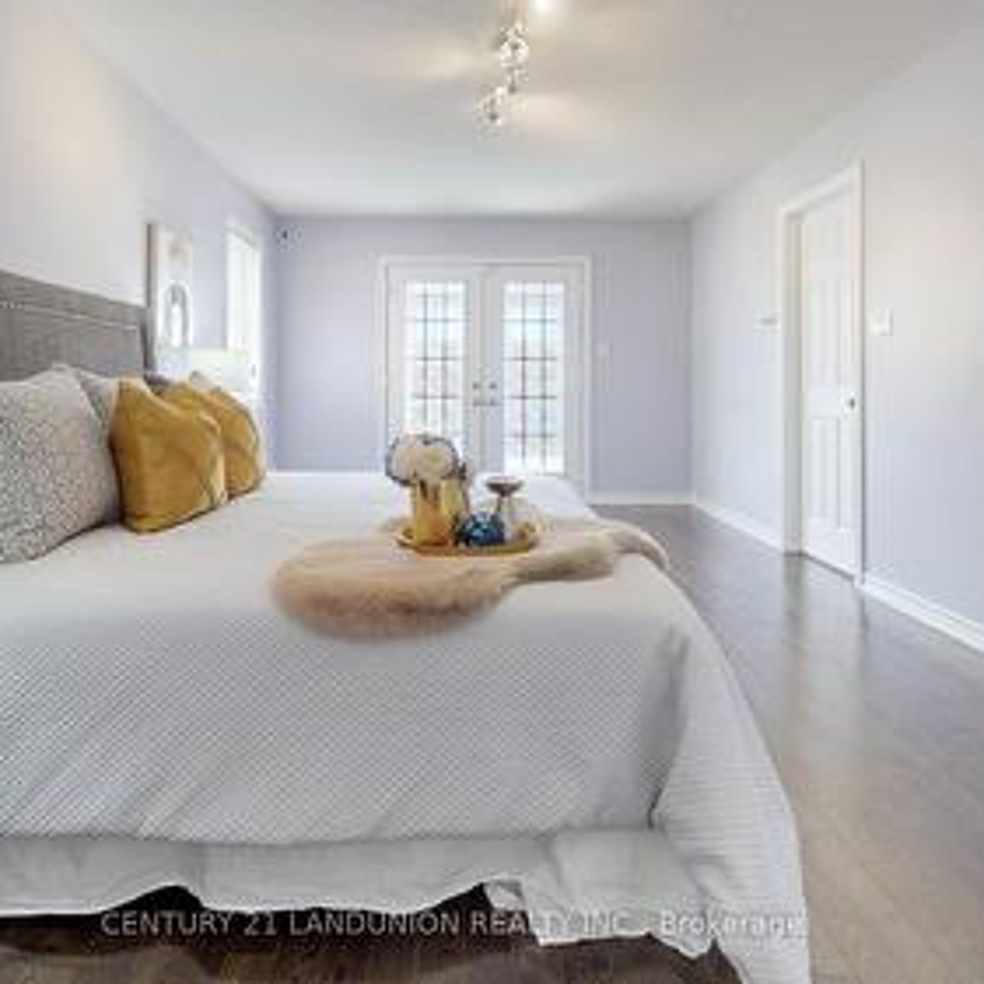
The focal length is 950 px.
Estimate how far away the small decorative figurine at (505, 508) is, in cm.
213.0
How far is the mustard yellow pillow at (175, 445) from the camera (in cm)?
242.6
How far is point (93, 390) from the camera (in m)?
2.657
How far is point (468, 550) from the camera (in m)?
1.973
